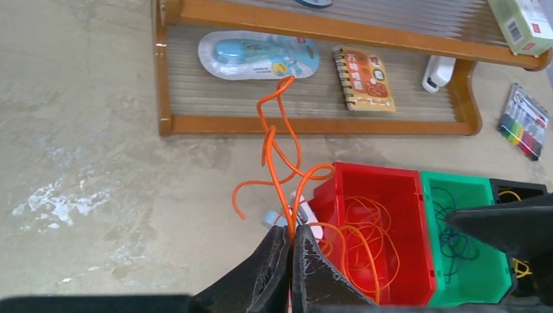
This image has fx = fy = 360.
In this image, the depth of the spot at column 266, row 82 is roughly 489 millimetres.
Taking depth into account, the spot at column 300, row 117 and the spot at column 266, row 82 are 65 millimetres apart.
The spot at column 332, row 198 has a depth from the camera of 384 millimetres.
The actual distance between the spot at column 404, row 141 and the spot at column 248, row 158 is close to 252 millimetres.
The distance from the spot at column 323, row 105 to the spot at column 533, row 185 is 333 millimetres.
